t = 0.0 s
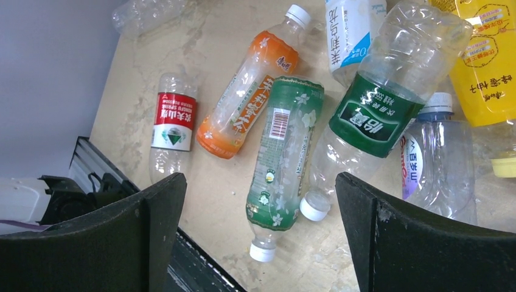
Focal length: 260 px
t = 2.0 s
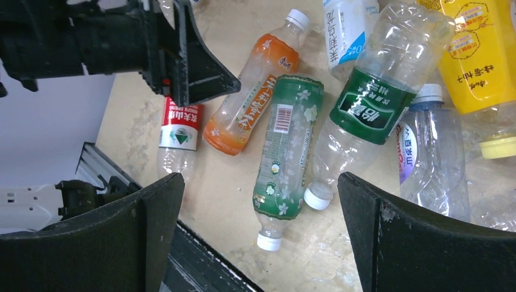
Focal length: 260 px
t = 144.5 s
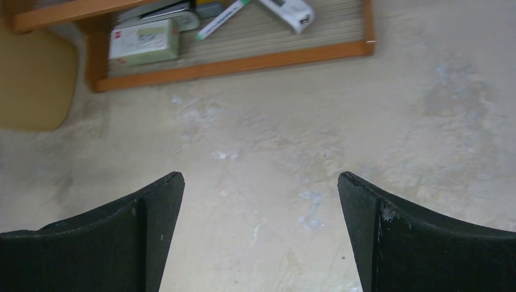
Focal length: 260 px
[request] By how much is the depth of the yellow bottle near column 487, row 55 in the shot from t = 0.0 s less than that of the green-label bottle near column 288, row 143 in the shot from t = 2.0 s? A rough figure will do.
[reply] 4 inches.
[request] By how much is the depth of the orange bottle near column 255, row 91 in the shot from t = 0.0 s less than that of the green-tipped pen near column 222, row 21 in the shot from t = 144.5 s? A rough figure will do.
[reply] 4 inches.
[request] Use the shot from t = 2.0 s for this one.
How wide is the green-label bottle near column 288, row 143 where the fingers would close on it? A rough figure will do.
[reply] Roughly 2 inches.
